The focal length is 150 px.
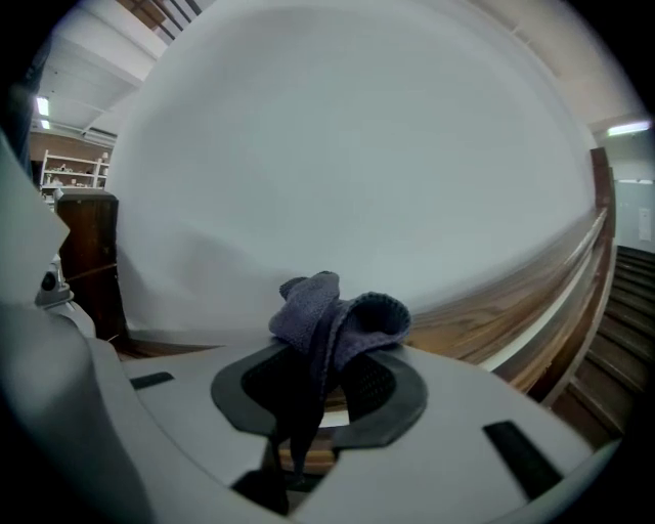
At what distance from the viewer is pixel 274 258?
174 mm

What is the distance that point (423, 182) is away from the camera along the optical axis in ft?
0.505

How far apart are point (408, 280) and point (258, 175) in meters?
0.218

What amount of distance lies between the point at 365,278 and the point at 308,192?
117mm

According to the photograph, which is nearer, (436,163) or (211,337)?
(436,163)

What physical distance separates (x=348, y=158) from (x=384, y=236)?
3.81 inches

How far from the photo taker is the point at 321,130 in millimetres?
145

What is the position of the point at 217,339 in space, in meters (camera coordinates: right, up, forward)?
(-0.165, -0.119, 0.187)

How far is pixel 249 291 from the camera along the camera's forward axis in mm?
182

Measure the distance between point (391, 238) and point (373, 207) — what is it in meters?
0.041

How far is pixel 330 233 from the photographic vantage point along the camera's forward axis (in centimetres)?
16.8

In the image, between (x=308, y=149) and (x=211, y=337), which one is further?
(x=211, y=337)

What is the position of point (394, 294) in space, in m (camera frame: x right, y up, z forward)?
(0.081, -0.043, 0.178)

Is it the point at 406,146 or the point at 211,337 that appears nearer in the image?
the point at 406,146

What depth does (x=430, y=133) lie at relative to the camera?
14.0cm

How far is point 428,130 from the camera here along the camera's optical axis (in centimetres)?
13.9

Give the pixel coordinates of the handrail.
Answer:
(511,297)

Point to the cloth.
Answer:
(334, 316)

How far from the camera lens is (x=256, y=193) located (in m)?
0.160
